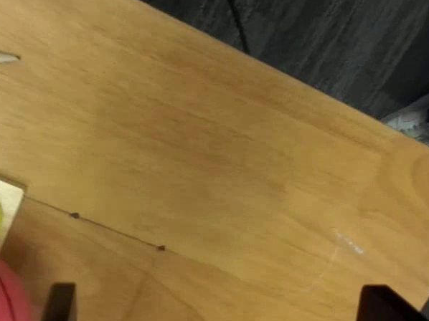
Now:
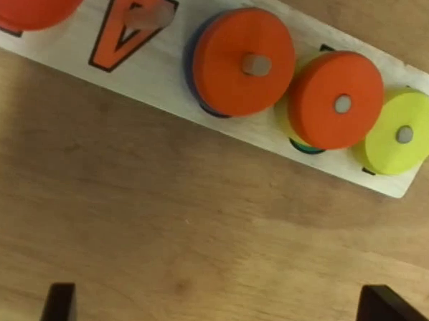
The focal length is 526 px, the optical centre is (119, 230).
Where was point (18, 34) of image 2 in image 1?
out of view
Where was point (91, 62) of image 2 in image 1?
out of view
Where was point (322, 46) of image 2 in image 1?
out of view
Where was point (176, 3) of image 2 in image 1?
out of view
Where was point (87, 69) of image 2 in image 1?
out of view
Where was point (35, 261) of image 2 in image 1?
out of view
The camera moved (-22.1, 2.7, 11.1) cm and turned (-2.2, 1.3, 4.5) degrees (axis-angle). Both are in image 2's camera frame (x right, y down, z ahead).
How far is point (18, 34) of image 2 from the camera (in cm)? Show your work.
In image 1: out of view, so can't triangulate
Depth by eye ≈ 18.8 cm
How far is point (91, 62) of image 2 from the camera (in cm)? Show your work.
In image 1: out of view, so can't triangulate
Depth by eye ≈ 19.6 cm
